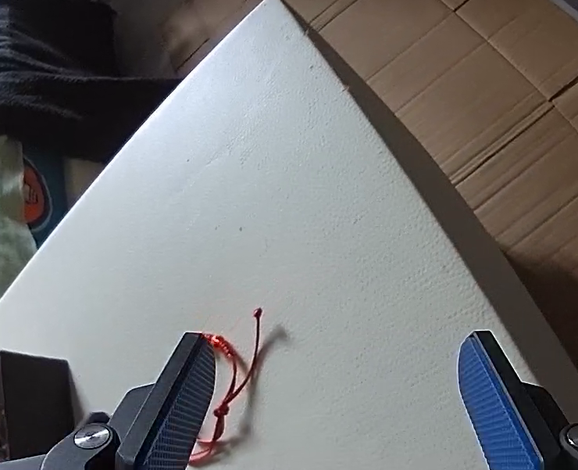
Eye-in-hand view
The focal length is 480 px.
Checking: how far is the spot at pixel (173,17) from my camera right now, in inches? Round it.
49 inches
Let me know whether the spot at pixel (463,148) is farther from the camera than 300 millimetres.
Yep
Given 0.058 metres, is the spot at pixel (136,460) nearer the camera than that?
Nope
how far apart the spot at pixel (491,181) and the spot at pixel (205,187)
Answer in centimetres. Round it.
47 centimetres
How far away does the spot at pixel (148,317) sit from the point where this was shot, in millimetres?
291 millimetres
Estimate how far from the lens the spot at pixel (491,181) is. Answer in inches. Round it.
25 inches
